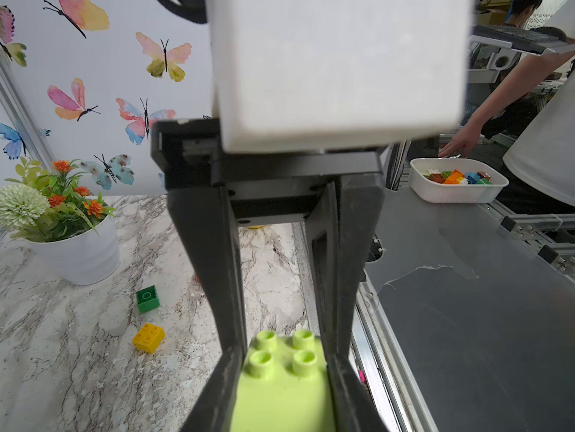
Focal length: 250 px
Operator: am i right that the spot at (101, 39) is further from camera than the spot at (341, 192)
(yes/no)
Robot: Yes.
Operator: From the camera, how far is the spot at (217, 380)?
Robot: 6.8 centimetres.
Operator: distance camera the spot at (79, 56)
Robot: 58.0 centimetres.
